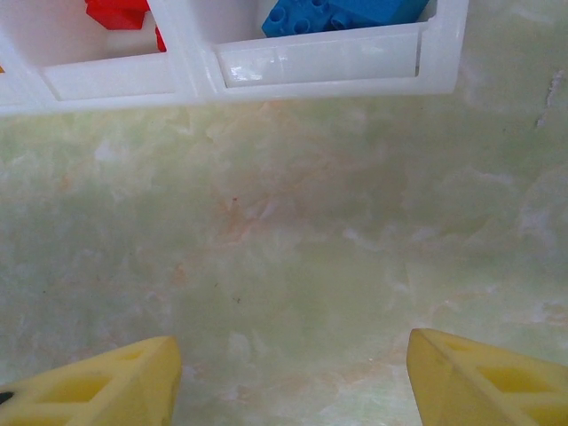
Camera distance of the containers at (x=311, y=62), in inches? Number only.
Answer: 6.0
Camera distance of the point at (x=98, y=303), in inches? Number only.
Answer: 9.1
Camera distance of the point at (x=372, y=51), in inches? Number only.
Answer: 5.6
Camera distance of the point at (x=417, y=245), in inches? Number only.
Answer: 6.6
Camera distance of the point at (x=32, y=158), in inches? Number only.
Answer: 10.6
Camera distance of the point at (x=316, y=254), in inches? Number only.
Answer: 7.2
